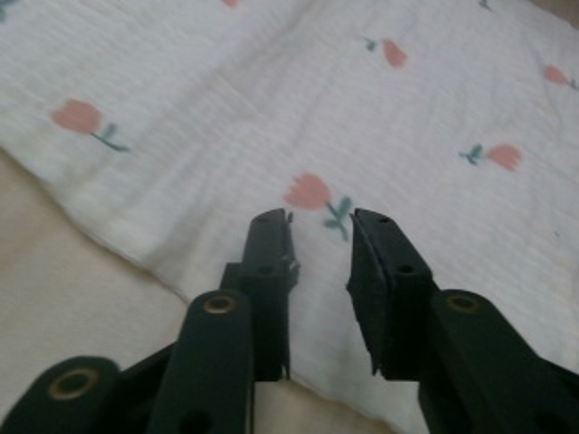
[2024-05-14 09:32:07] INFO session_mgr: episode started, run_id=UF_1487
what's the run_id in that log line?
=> The run_id is UF_1487.
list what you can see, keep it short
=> black gripper fingers, white floral cloth, beige surface
Next: the cloth at (333,127) or the spot at pixel (129,272), which is closer to the camera? Reply in plain English.
=> Checking the cloth at (333,127) against the spot at pixel (129,272), the one with less depth is the spot at pixel (129,272).
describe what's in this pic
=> A black two-finger gripper is over a white cloth printed with pink tulips, which lies on a beige surface.
Find the depth of the spot at pixel (96,263). Reply in plain English.
=> The spot at pixel (96,263) has a depth from the camera of 4.5 inches.
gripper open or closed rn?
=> The gripper is open, with a gap between its two fingers.
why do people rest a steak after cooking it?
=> Resting helps the meat hold onto its juices when it's cut.
